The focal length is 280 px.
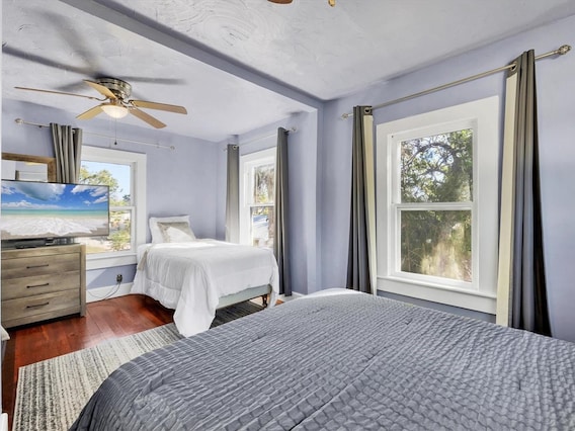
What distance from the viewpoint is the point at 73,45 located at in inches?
83.0

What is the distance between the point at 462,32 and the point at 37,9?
2.74m

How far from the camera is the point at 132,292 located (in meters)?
3.85

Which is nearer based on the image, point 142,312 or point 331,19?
point 331,19

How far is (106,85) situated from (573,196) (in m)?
3.79

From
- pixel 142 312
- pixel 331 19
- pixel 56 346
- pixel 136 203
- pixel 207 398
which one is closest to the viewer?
pixel 207 398

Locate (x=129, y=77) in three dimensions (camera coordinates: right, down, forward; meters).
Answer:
(-1.46, -1.28, 2.63)

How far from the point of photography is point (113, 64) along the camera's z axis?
2386 mm

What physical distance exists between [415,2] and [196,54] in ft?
5.07

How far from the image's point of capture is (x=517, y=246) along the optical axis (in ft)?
5.81

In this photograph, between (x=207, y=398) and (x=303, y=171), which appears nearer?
(x=207, y=398)

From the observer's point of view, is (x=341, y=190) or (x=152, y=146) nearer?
(x=341, y=190)

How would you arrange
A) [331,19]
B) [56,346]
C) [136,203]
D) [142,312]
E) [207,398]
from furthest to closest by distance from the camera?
1. [136,203]
2. [142,312]
3. [56,346]
4. [331,19]
5. [207,398]

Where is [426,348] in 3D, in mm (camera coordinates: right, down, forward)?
(566, 539, 1091)

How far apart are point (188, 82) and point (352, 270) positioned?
2.45 metres

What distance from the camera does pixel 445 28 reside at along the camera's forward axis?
185 centimetres

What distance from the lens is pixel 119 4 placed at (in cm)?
173

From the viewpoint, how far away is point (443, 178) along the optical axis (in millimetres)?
2347

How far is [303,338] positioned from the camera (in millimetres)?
1182

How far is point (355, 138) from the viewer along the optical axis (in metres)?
2.75

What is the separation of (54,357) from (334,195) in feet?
9.51

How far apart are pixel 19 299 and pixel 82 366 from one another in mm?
1348

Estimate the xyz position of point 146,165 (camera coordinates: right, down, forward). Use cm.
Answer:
(-208, -74, 417)
